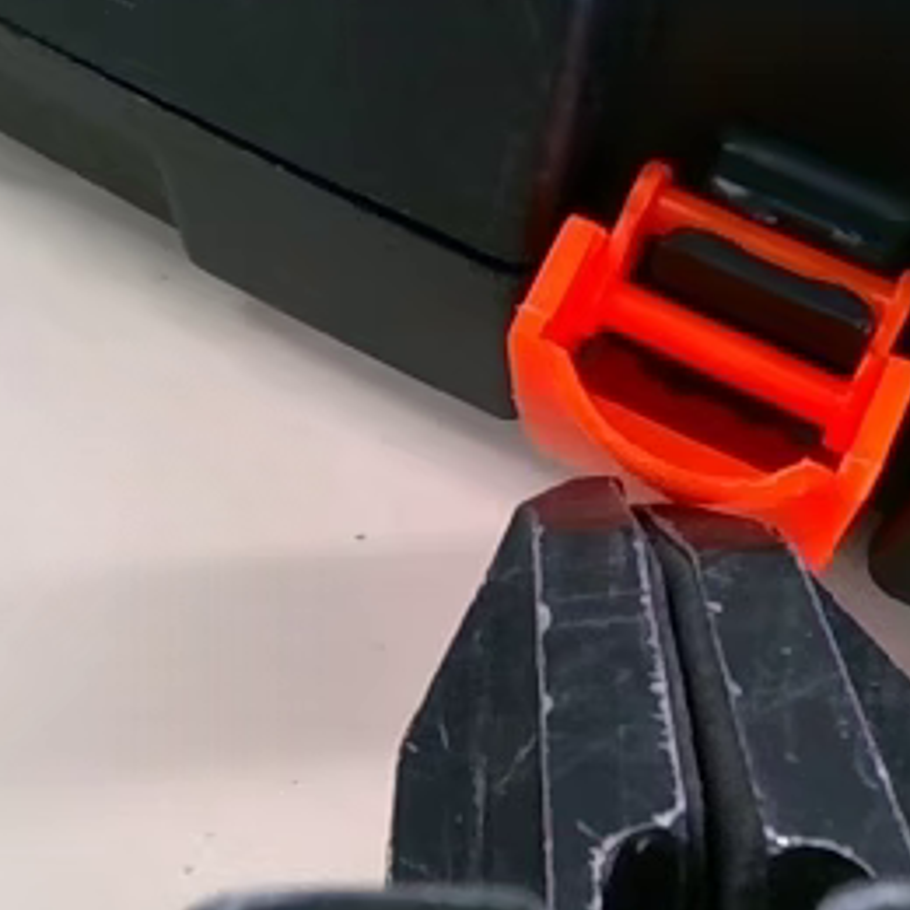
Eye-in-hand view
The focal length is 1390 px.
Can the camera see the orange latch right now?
Yes.

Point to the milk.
Not in frame.

